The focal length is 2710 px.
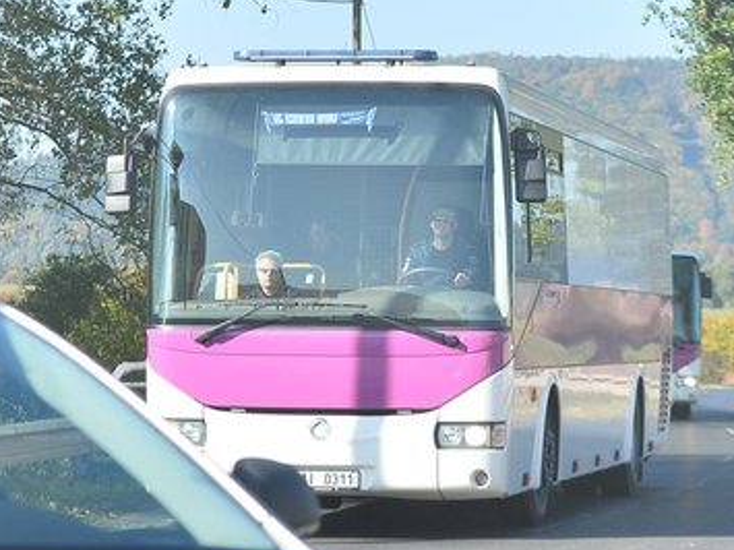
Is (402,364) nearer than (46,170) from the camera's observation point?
Yes

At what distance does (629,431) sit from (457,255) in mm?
6991

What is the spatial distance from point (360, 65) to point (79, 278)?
18166 mm

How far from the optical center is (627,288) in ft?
84.1

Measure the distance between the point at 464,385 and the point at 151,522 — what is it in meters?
13.9

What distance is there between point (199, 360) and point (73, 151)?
73.3 ft

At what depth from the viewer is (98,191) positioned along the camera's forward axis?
132 feet

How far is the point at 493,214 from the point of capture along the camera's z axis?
1896 centimetres

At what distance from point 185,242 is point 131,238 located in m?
20.9

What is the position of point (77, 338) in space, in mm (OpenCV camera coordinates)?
(-3760, 819, 35145)

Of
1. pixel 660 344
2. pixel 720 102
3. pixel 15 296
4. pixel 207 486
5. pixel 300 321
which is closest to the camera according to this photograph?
pixel 207 486

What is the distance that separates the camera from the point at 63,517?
4.77 meters

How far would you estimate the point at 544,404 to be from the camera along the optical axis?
20.8 metres

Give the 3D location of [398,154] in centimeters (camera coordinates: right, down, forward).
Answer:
(22, -85, 1905)

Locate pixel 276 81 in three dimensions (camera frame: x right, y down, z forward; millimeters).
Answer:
(-641, -1362, 19077)

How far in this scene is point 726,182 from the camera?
49.7 metres

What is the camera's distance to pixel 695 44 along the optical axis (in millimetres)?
47744

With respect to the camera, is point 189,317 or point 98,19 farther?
point 98,19

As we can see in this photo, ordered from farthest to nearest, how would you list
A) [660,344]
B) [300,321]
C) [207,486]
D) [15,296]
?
[15,296] → [660,344] → [300,321] → [207,486]

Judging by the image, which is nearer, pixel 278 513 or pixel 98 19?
pixel 278 513

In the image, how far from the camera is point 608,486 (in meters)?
26.4

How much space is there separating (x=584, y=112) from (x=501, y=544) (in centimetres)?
560

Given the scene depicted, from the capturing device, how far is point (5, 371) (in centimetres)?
521
